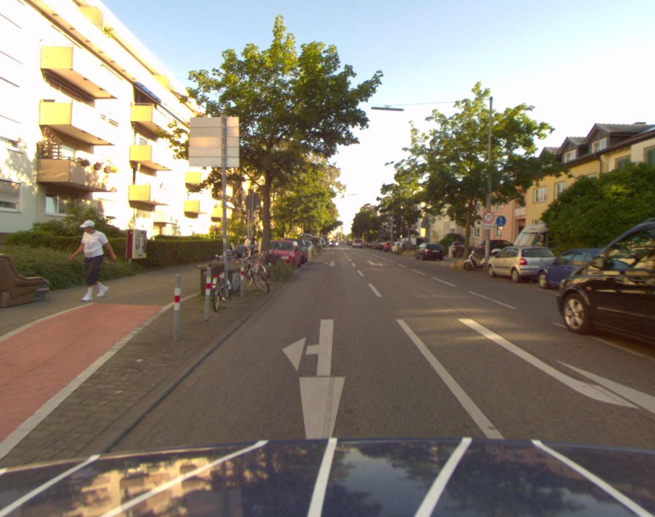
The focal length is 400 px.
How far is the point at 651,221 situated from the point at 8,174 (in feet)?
88.8

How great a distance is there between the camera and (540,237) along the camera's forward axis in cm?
2325

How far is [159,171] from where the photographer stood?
30940 millimetres

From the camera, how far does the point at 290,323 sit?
7.80 m

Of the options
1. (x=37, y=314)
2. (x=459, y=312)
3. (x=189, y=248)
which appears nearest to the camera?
(x=37, y=314)

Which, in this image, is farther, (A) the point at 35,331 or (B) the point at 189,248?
(B) the point at 189,248

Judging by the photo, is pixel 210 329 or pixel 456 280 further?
pixel 456 280

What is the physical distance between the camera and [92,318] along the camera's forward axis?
7.50 metres

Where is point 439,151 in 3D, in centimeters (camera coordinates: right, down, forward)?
(691, -651, 2375)

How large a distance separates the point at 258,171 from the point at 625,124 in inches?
1111

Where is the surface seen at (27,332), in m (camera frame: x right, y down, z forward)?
(-4.69, 1.15, 6.35)

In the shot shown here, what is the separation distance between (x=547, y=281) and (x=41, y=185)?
22.4m

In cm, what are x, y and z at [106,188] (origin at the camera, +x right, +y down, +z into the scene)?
(-1208, -389, 2180)

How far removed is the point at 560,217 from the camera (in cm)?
1999

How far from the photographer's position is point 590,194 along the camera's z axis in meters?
18.3

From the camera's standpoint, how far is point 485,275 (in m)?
19.6

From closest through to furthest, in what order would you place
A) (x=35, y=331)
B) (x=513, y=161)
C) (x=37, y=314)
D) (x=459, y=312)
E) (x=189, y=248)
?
1. (x=35, y=331)
2. (x=37, y=314)
3. (x=459, y=312)
4. (x=189, y=248)
5. (x=513, y=161)

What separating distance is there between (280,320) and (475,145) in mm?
18271

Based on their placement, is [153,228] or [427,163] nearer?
[427,163]

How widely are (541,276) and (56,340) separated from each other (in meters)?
13.8

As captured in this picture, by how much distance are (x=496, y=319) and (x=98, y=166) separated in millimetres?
20767

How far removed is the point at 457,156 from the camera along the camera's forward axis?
20974 millimetres

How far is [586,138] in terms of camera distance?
31.9 meters
